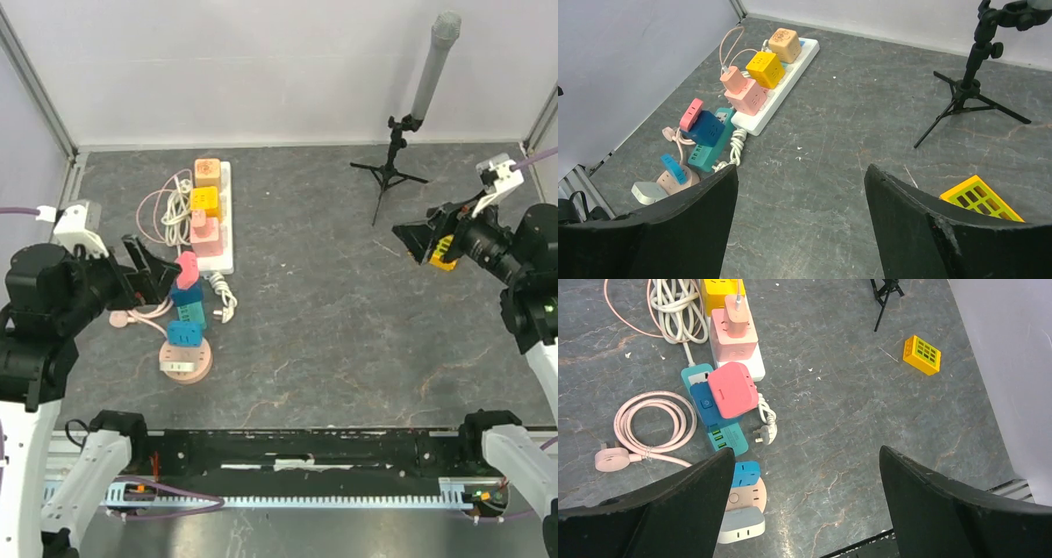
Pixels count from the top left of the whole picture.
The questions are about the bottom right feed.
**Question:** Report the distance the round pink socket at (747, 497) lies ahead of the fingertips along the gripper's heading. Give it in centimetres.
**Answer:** The fingertips would draw level with the round pink socket at (747, 497) after a forward move of 7.1 cm.

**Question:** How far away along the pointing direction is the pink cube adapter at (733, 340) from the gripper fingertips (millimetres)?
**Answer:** The gripper's remaining advance to be level with the pink cube adapter at (733, 340) is 246 mm.

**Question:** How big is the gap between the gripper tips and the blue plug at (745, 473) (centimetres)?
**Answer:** Distance from the claw tips to the blue plug at (745, 473) is estimated at 21.7 cm.

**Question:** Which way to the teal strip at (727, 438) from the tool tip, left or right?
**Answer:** The teal strip at (727, 438) is positioned to the gripper's left.

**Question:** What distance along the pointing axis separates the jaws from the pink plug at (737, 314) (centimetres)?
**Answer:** Measured along the approach axis, the fingertips are short of the pink plug at (737, 314) by 24.4 cm.

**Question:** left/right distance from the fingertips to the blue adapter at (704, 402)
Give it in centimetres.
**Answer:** The lateral shift required before the jaws line up with the blue adapter at (704, 402) is 13.4 cm to the left.

